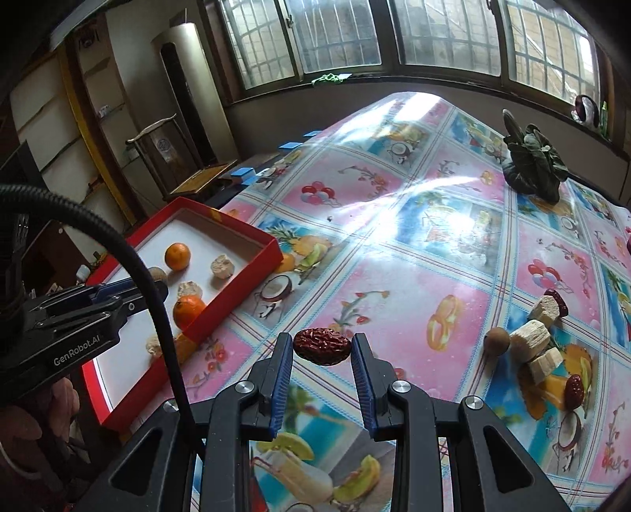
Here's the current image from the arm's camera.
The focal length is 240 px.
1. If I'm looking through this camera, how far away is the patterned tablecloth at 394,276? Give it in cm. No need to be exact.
21cm
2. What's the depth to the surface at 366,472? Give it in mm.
115mm
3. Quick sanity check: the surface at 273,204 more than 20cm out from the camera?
Yes
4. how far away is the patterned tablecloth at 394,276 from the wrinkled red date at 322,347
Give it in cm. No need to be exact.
13cm
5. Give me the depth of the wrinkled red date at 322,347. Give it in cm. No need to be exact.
11cm
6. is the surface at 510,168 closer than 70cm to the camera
Yes
